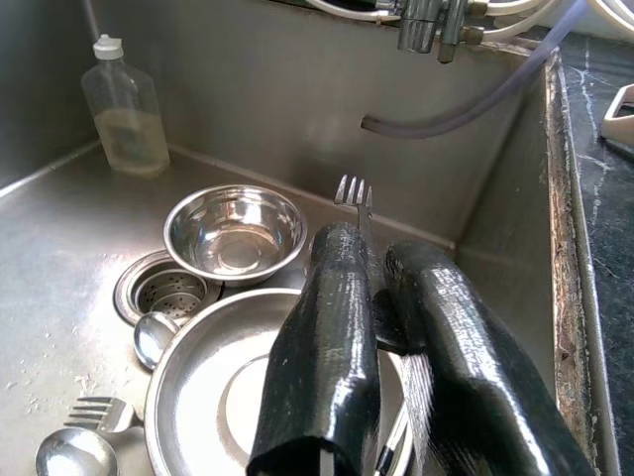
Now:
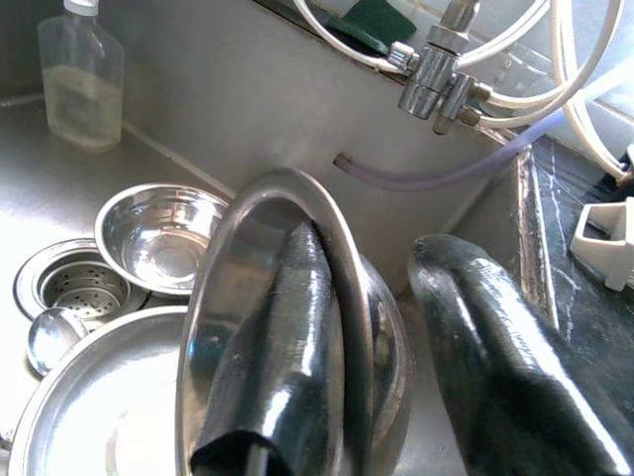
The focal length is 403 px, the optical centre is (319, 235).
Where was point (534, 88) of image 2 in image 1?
out of view
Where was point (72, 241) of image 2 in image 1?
[150, 255]
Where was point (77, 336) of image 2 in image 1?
[172, 332]
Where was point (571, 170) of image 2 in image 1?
[611, 60]
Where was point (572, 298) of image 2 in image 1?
[601, 179]
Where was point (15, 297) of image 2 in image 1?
[116, 309]
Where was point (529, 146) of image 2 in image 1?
[556, 49]
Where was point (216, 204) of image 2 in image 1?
[261, 194]
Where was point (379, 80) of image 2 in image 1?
[384, 32]
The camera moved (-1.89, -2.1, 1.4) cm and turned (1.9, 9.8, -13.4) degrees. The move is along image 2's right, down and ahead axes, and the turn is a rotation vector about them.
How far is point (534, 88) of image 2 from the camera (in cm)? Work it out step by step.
Same point in image 1: out of view, so can't triangulate
Depth ≈ 33.9 cm
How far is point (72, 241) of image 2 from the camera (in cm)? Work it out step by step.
Same point in image 1: (150, 255)
Lens distortion: small
Without the rotation = (150, 255) rotated by (-1.9, -9.8, 13.4) degrees = (61, 219)
Disparity in y = 219 - 241 = -22 px
Pixels from centre = 219 - 235 = -16 px
Depth = (focal length * move down - pixels from centre * move ahead) / disparity = (403 * (-2.1) - (-16) * 1.4) / (-22) = (-846.3 - (-22.4)) / (-22) = -823.9 / (-22) = 37.4 cm
